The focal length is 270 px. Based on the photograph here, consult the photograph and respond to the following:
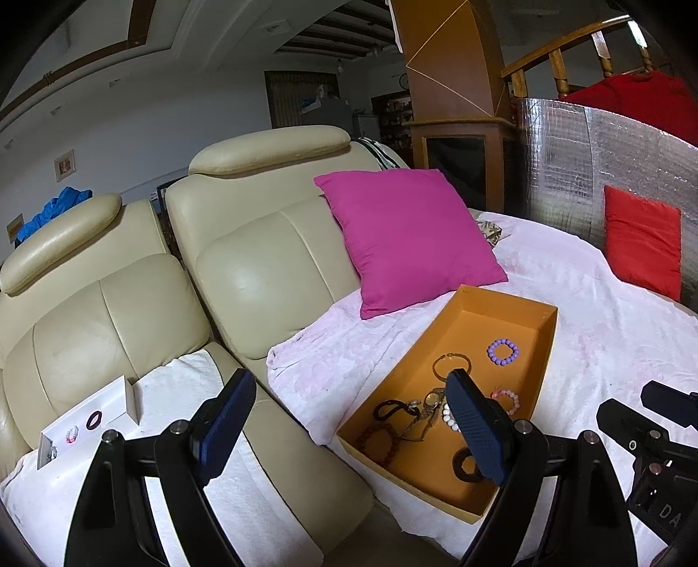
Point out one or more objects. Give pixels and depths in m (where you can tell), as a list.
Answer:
- cream sofa (244, 271): 0.539 m
- white towel (183, 393): 0.419 m
- orange tray (548, 349): 0.311 m
- red-brown bead bracelet (380, 443)
- white box (87, 421)

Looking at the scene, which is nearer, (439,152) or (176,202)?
(176,202)

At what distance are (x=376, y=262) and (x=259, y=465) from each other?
42.8 cm

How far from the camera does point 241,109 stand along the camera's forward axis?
3.133 m

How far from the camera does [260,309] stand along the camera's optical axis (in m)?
0.539

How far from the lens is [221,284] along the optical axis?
1.739 ft

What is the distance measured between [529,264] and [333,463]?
27.51 inches

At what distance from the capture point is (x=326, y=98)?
3.458m

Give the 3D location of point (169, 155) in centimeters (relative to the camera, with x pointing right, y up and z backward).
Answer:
(-247.9, 200.9, -271.2)

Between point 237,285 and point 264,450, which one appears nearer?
point 264,450

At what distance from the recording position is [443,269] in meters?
0.553

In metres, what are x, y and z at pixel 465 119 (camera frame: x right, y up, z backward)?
(0.450, 0.690, -0.787)

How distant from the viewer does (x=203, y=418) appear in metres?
0.075

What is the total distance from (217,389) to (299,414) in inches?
6.42

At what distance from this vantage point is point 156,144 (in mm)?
2502

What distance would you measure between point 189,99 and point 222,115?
626 millimetres

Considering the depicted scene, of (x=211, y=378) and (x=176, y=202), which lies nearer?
(x=211, y=378)

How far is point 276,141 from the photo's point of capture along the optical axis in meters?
0.628
